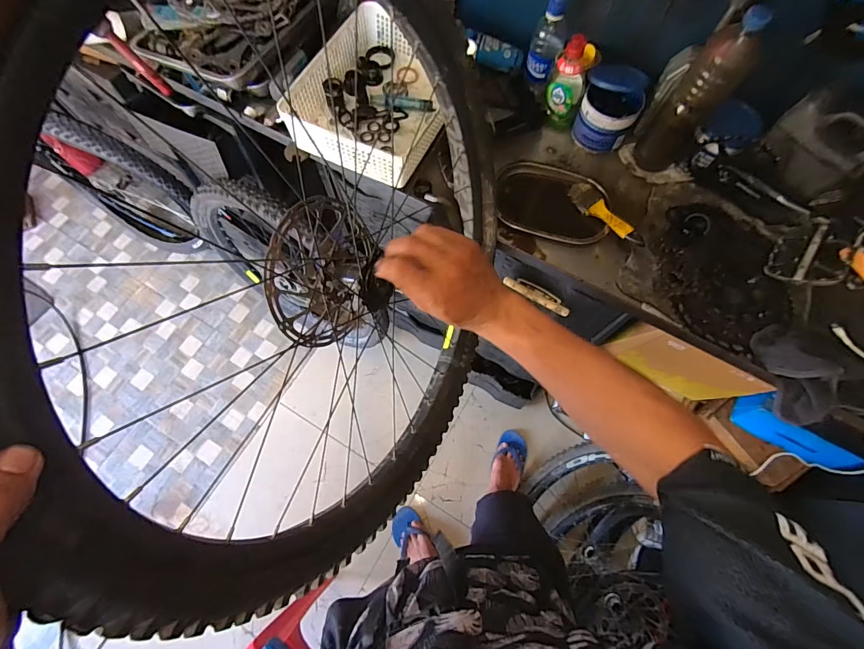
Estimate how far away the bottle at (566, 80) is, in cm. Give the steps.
Edge pixels: (584, 36), (551, 125)
Actual span across the view: about 17.7 cm
Span in the image = sqrt((584 - 551)^2 + (125 - 36)^2) = 95 px
Focal length: about 390 px
Distance = focal length * actual span / span in the image = 390 * 17.7 / 95 = 72.7 cm
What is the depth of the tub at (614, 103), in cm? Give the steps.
Edge pixels: (623, 65), (597, 153)
Actual span across the view: about 17.1 cm
Span in the image = sqrt((623 - 597)^2 + (153 - 65)^2) = 92 px
Distance = focal length * actual span / span in the image = 390 * 17.1 / 92 = 72.5 cm
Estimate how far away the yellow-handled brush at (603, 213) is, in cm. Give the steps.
Edge pixels: (577, 183), (637, 245)
Actual span across the view: about 15.1 cm
Span in the image = sqrt((637 - 577)^2 + (245 - 183)^2) = 86 px
Distance = focal length * actual span / span in the image = 390 * 15.1 / 86 = 68.5 cm
